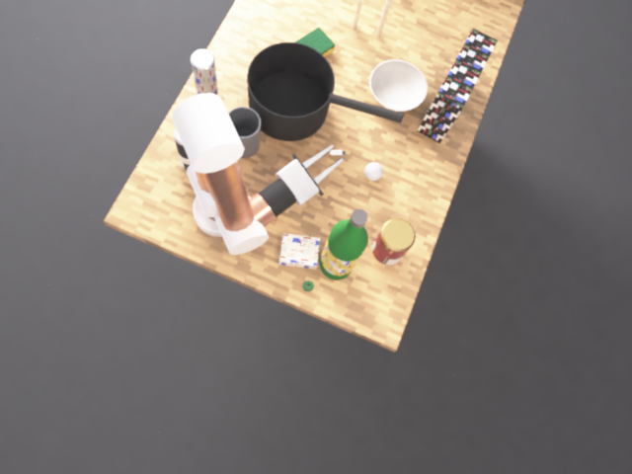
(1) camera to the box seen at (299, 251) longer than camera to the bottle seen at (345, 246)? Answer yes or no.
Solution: yes
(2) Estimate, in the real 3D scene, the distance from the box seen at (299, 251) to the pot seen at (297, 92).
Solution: 0.42 m
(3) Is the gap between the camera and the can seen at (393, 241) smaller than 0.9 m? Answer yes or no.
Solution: no
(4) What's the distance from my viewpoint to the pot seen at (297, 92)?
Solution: 1.41 m
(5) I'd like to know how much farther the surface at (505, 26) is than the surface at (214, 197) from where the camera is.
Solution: 0.48 m
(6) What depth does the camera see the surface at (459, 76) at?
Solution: 1.28 m
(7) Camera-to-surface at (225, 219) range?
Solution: 1.14 m
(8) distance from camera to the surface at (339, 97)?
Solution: 1.28 m
